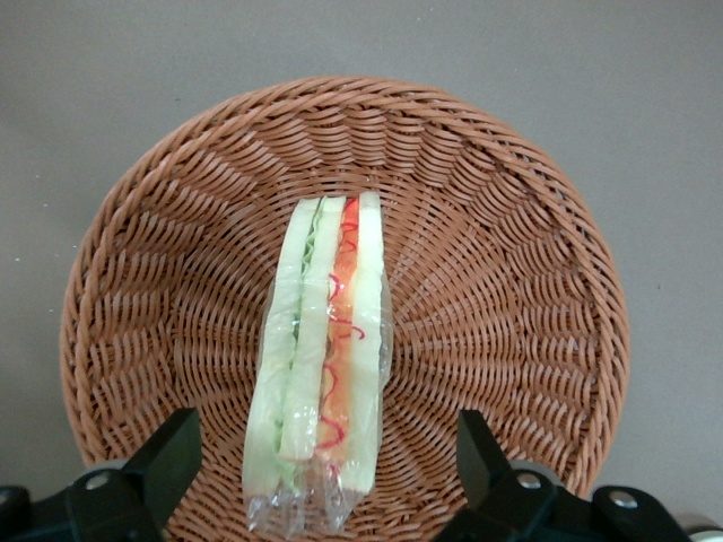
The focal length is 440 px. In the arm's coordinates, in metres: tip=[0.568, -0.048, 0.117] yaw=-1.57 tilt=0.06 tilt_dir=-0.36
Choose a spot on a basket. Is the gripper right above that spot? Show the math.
Basket: pixel (511, 318)
Spot straight below the gripper: (332, 417)
Error right in the image ≈ 0.104 m
Error up in the image ≈ 0.014 m
Image right, in the arm's axes = (cos(yaw), sin(yaw)) = (cos(-1.57), sin(-1.57)) = (0.001, -1.000)
Image up, in the arm's axes = (-sin(yaw), cos(yaw)) = (1.000, 0.001)
Move = error right × image right + error up × image up = 0.104 × (0.001, -1.000) + 0.014 × (1.000, 0.001) = (0.014, -0.104) m
Target = tip + move = (0.568, -0.048) + (0.014, -0.104) = (0.582, -0.152) m
Distance to move = √(0.014² + (-0.104)²) = 0.105 m
Lined up (within 0.02 m)? 0.105 ≥ 0.02, so no
